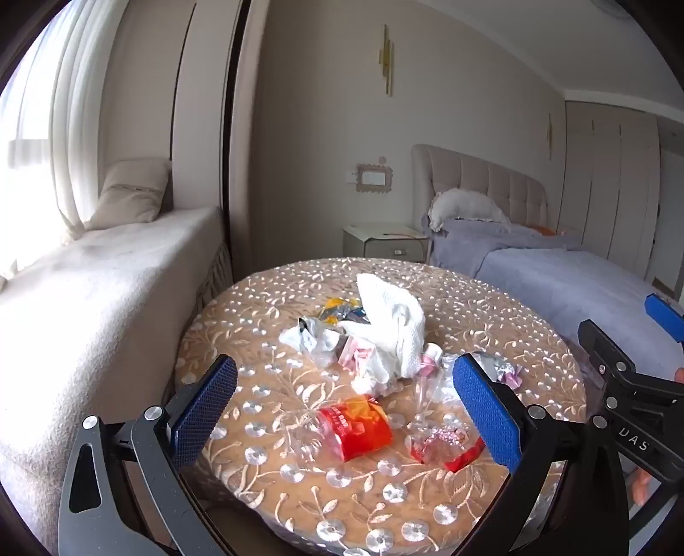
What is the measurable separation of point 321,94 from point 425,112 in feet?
2.601

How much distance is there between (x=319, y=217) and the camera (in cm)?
169.3

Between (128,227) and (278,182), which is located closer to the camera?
(128,227)

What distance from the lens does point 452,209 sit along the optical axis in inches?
62.89

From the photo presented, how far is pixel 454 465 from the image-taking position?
0.204 metres

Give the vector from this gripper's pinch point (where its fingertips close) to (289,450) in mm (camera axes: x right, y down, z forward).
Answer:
(-56, 138, 104)

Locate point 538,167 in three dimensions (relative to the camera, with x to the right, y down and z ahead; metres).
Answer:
(2.187, -1.339, 2.122)

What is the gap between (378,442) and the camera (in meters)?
0.222

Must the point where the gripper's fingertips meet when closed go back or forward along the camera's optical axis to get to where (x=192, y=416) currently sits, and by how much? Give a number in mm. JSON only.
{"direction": "back", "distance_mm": 64}

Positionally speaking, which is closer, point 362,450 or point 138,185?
point 362,450

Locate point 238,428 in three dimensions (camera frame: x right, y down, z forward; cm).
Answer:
(-11.9, 16.1, 25.1)

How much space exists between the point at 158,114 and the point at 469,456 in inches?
60.94

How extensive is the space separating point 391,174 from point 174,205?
1401mm

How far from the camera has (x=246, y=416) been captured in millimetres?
269

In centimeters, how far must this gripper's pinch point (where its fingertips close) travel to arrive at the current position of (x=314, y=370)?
24.3

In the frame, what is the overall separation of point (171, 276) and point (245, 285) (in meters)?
0.202

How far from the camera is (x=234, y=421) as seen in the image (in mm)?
260

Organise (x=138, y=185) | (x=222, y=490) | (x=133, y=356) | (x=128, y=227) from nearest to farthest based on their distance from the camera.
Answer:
(x=222, y=490)
(x=133, y=356)
(x=128, y=227)
(x=138, y=185)

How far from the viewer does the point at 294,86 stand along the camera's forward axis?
49.97 inches

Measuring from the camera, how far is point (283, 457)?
0.740 feet

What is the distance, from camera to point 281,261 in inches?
67.60

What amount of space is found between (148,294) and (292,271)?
410mm

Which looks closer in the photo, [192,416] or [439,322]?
[192,416]

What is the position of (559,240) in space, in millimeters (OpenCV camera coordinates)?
(1914, -408, 1713)

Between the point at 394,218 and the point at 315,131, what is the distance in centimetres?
84.3

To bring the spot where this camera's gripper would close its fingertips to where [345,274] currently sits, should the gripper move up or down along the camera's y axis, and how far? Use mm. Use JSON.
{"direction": "up", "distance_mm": 66}

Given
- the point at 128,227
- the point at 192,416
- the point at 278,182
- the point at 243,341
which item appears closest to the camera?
the point at 192,416
